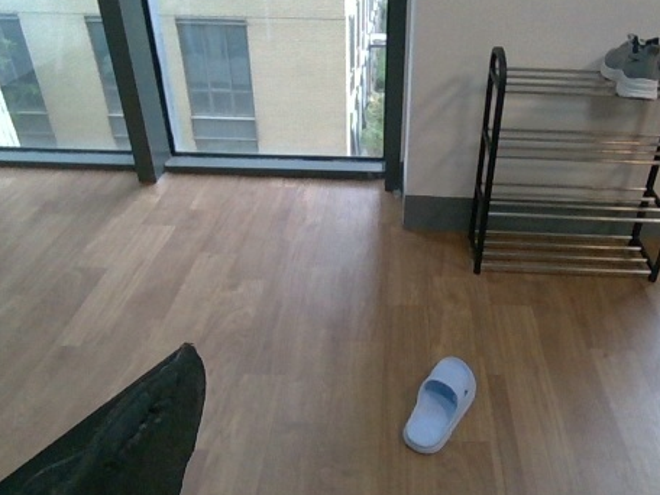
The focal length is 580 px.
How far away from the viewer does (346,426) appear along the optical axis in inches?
39.01

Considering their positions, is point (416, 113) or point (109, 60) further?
point (109, 60)

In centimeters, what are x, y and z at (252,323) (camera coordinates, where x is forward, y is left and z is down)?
(124.7, 16.2, 16.1)

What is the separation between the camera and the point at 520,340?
1.139 meters

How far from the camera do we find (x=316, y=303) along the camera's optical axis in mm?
1293

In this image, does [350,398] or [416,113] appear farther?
[416,113]

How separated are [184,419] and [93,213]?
1.757 m

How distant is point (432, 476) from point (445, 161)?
83.0 cm

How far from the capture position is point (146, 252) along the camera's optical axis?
1519 mm

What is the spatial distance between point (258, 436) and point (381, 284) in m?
0.485

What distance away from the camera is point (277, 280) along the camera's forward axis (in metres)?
1.381

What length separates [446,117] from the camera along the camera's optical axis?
141.1 cm

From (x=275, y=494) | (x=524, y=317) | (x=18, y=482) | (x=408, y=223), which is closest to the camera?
(x=18, y=482)

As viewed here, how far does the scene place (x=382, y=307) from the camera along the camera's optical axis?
1.266 metres

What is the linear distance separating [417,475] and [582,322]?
528 mm

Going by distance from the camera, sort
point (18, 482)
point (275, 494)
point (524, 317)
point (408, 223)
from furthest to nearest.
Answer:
point (408, 223)
point (524, 317)
point (275, 494)
point (18, 482)

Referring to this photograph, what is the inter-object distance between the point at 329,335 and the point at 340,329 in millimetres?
30

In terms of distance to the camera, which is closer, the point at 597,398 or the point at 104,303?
the point at 597,398

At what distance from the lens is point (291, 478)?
2.993ft

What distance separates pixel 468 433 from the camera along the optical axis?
959mm

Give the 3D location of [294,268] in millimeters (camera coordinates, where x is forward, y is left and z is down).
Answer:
(1420, 84, 51)

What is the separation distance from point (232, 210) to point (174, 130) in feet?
1.707

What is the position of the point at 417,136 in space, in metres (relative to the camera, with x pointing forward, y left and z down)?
(1.449, -0.223, -0.280)
